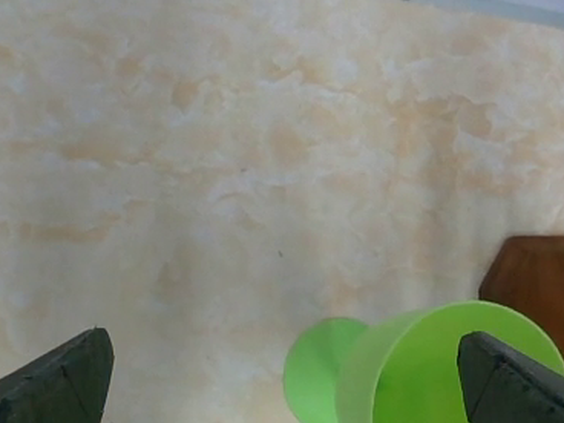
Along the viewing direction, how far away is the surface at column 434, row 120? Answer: Relative to the camera, the surface at column 434, row 120 sits at a depth of 423 mm.
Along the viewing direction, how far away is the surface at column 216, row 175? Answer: Relative to the camera, the surface at column 216, row 175 sits at a depth of 382 mm.
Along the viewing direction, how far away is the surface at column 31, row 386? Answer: Relative to the camera, the surface at column 31, row 386 sits at a depth of 104 mm.
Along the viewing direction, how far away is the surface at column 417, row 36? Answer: Relative to the camera, the surface at column 417, row 36 sits at a depth of 434 mm.
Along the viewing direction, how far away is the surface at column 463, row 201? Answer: Relative to the camera, the surface at column 463, row 201 sits at a depth of 415 mm.
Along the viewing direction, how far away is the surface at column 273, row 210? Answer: Relative to the camera, the surface at column 273, row 210 sits at a depth of 386 mm.
